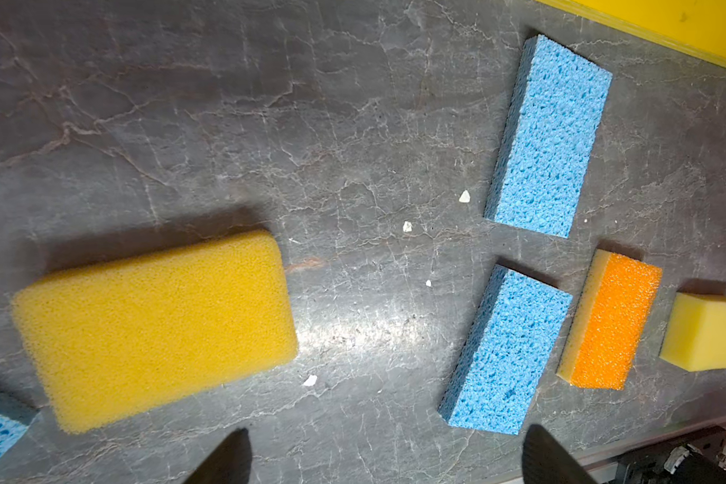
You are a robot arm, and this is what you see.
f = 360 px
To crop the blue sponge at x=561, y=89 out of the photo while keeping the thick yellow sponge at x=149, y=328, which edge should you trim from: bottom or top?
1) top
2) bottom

1)

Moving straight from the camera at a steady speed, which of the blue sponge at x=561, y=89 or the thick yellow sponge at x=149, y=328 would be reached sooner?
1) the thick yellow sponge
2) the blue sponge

1)

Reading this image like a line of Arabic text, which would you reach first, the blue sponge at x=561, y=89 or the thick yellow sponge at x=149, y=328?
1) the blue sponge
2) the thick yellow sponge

1)

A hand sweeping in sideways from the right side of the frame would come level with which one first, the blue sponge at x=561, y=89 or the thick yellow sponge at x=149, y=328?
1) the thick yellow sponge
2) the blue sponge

2)

